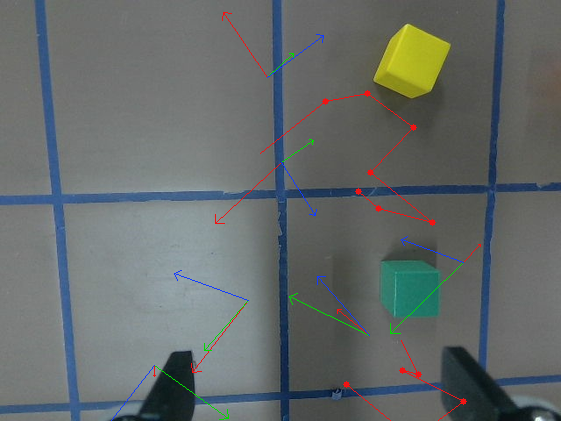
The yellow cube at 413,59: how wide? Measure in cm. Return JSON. {"value_cm": 6.2}
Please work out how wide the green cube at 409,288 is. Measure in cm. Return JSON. {"value_cm": 6.5}
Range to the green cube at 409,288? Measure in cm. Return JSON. {"value_cm": 42.2}
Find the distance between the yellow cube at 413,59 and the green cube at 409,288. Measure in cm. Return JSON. {"value_cm": 22.9}
